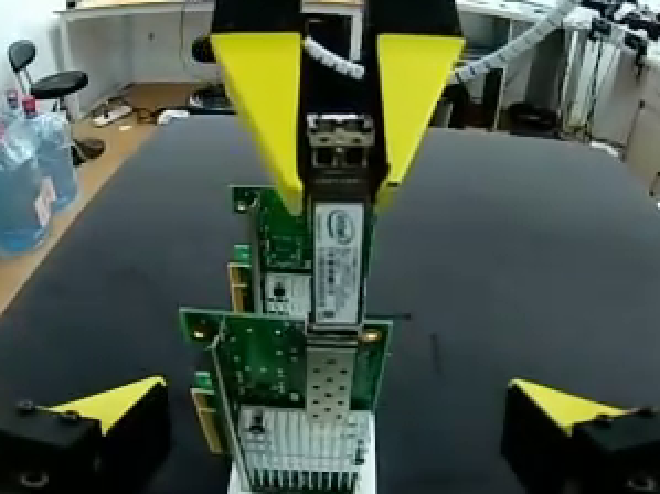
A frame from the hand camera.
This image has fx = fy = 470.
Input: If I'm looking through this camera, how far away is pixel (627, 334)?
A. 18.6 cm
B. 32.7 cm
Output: B
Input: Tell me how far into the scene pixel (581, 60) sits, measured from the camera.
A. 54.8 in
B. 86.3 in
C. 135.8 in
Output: B
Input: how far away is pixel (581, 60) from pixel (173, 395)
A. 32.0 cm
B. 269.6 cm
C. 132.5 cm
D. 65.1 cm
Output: B
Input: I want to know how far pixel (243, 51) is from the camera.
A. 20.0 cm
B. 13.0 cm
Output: B
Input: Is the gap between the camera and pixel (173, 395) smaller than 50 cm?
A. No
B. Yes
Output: B
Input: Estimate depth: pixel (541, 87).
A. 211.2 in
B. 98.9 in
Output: B
